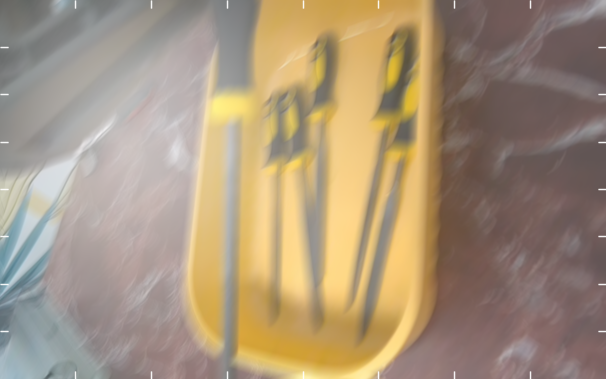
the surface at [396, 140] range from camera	27.8cm
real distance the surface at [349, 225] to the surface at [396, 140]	6.1cm
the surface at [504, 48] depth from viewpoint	27.3cm
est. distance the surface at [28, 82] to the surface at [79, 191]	53.2cm
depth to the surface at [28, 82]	7.4cm
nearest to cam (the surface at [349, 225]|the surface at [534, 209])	The surface at [534, 209]
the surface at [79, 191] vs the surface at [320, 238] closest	The surface at [320, 238]
